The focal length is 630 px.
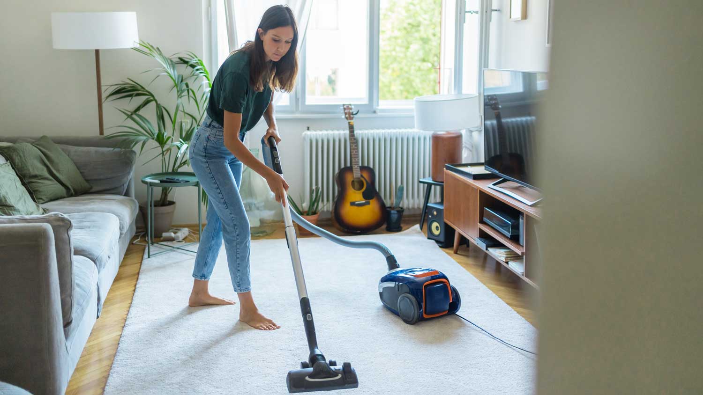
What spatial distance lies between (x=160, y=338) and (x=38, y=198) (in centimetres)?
143

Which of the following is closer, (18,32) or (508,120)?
(508,120)

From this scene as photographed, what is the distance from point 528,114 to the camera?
10.4ft

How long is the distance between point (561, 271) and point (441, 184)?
4092mm

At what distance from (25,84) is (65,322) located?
9.28 feet

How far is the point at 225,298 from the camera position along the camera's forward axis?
325 cm

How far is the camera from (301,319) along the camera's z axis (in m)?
2.98

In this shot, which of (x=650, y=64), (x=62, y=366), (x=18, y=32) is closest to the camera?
(x=650, y=64)

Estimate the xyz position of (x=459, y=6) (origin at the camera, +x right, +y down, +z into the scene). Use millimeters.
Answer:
(799, -1412, 4688)

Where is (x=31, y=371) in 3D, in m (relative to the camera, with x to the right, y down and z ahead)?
(-0.96, 0.52, 1.91)

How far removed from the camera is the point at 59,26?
3.88 m

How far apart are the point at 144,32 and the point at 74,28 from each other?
0.63m

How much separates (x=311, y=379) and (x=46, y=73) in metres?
3.37

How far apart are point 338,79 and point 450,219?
1571 millimetres

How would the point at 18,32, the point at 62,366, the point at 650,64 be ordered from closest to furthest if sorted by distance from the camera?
the point at 650,64 < the point at 62,366 < the point at 18,32

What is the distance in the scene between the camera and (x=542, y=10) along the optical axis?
3645mm

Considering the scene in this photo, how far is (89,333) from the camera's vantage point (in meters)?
2.57

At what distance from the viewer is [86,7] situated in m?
4.31

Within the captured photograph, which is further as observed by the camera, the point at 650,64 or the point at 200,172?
the point at 200,172

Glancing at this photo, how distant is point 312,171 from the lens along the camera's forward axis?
15.8 feet

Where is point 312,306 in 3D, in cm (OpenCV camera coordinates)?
(-19, 54, 315)

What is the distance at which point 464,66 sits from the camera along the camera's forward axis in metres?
4.80

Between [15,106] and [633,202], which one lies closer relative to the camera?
[633,202]
